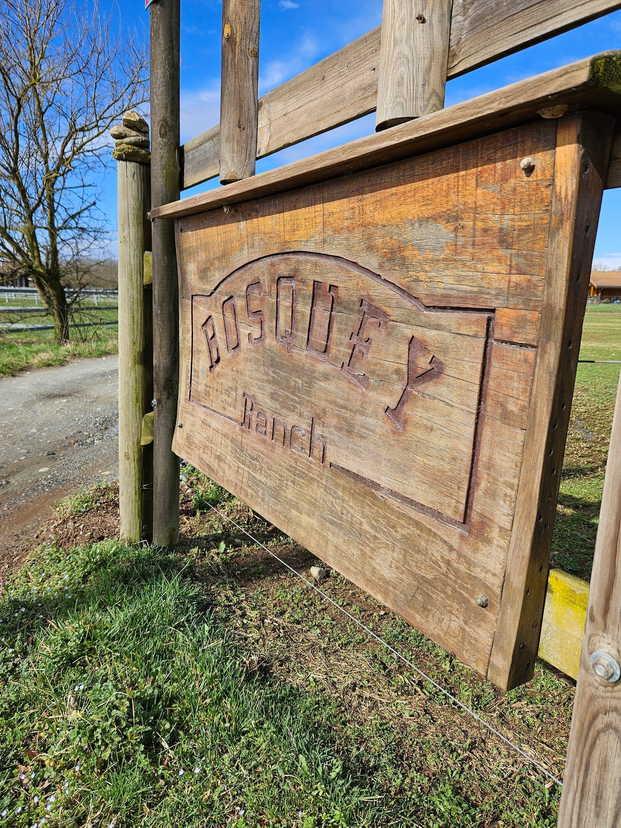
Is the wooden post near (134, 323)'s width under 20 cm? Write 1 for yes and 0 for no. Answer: 1
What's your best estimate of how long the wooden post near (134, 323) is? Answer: 145 cm
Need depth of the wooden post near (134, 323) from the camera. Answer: 211 cm
